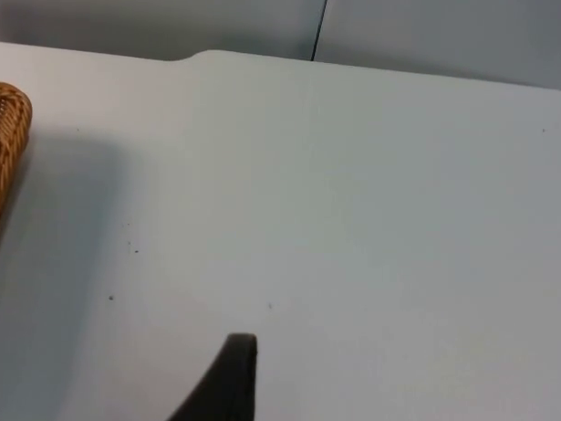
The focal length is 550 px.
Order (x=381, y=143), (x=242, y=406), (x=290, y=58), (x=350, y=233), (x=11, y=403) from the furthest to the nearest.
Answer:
(x=290, y=58) > (x=381, y=143) > (x=350, y=233) > (x=11, y=403) > (x=242, y=406)

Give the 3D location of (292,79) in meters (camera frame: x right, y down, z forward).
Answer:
(0.014, -0.155, 0.665)

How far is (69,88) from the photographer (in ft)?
1.997

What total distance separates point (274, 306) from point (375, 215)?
0.490 feet

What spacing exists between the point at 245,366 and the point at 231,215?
0.444 m

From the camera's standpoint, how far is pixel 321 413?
0.442 metres

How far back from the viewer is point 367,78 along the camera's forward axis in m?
0.684

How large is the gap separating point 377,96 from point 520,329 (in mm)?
309

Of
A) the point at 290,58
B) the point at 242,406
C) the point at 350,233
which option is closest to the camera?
the point at 242,406

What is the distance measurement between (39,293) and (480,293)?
0.396 metres

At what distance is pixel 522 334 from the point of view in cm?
50.7

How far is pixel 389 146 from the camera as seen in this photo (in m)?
0.623

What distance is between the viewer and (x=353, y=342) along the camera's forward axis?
481mm

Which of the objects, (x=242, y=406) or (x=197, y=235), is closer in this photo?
(x=242, y=406)

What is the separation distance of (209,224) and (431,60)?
0.386m

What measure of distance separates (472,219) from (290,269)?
0.673 ft

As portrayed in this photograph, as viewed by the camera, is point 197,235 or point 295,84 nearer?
point 197,235

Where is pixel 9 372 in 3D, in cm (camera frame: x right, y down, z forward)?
(-20.9, 12.5, 43.0)

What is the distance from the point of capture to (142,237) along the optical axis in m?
0.513

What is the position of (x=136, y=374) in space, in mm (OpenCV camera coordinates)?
(-114, 131, 441)

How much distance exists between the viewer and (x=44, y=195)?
52.5cm

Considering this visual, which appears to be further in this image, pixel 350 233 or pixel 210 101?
pixel 210 101

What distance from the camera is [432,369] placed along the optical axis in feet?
1.564
